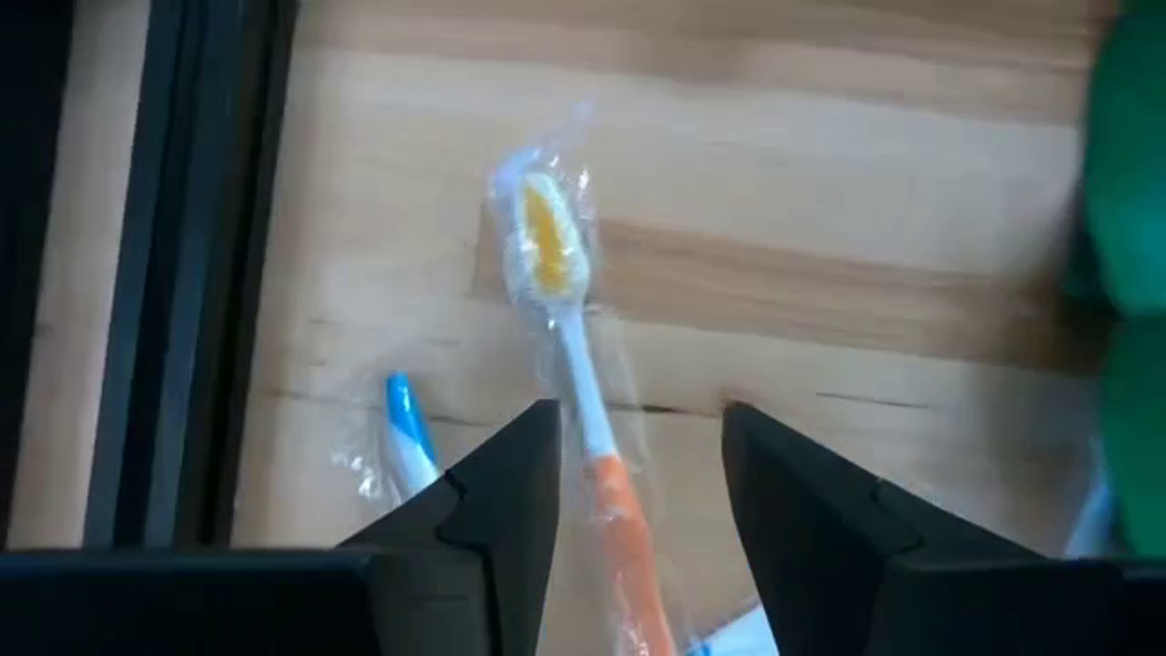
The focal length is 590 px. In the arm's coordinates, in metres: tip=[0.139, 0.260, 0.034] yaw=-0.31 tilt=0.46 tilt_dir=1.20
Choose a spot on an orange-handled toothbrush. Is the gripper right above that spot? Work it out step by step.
Orange-handled toothbrush: at (580, 390)
Where the gripper would land: (627, 428)
Error right in the image ≈ -0.011 m
Error up in the image ≈ 0.009 m
Image right, in the arm's axes = (cos(yaw), sin(yaw)) = (cos(-0.31), sin(-0.31)) = (0.952, -0.305)
Image up, in the arm's axes = (-sin(yaw), cos(yaw)) = (0.305, 0.952)
Move = error right · image right + error up · image up = -0.011 · (0.952, -0.305) + 0.009 · (0.305, 0.952) = (-0.008, 0.012) m
Target = tip + move = (0.139, 0.260) + (-0.008, 0.012) = (0.131, 0.272) m
Length of the move = √((-0.008)² + 0.012²) = 0.014 m
Lined up (within 0.02 m)? 0.014 < 0.02, so yes
